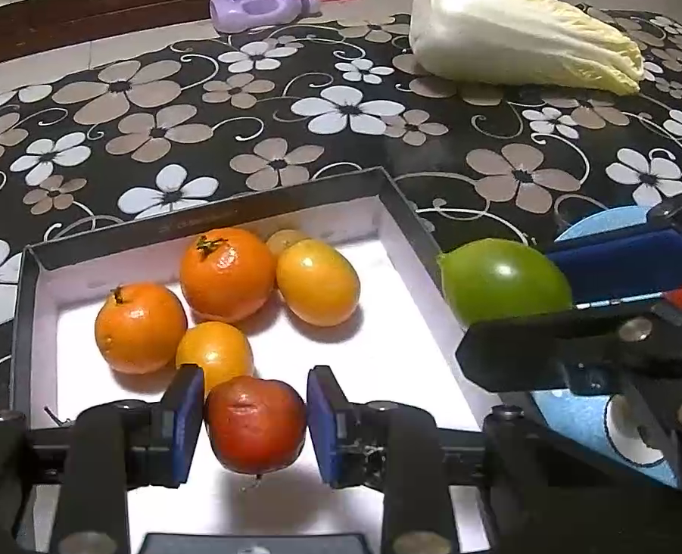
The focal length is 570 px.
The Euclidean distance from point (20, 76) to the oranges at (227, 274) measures one thousand five hundred fifty-seven millimetres.
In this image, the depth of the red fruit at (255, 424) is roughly one hundred forty-two millimetres.
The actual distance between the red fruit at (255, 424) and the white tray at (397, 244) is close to one hundred forty-seven millimetres.
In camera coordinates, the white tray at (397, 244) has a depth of two hundred seventy millimetres.
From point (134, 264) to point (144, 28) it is one thousand five hundred eighty-three millimetres.
